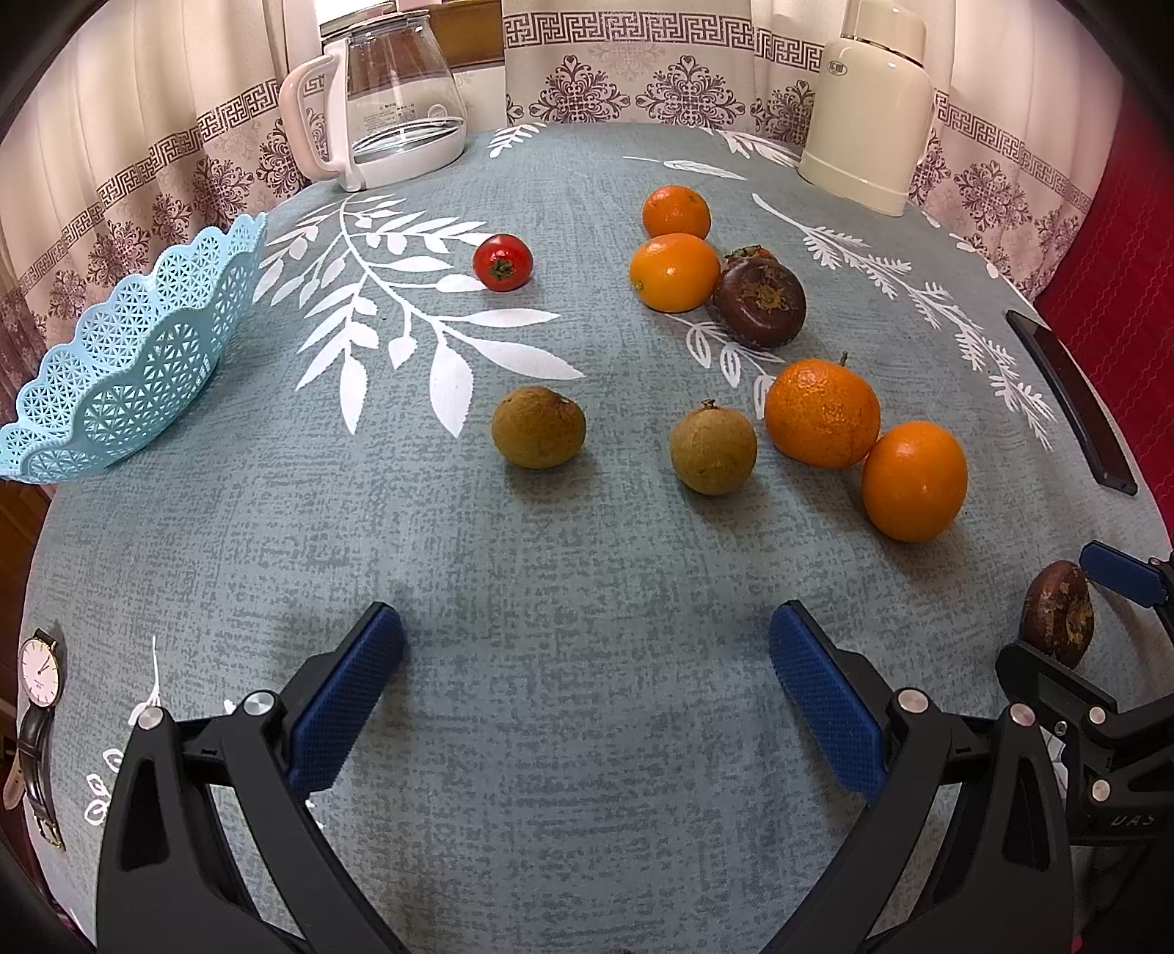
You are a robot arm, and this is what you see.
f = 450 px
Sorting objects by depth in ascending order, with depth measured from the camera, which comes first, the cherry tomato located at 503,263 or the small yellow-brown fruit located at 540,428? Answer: The small yellow-brown fruit.
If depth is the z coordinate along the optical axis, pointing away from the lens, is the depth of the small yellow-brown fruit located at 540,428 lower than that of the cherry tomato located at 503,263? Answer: Yes.
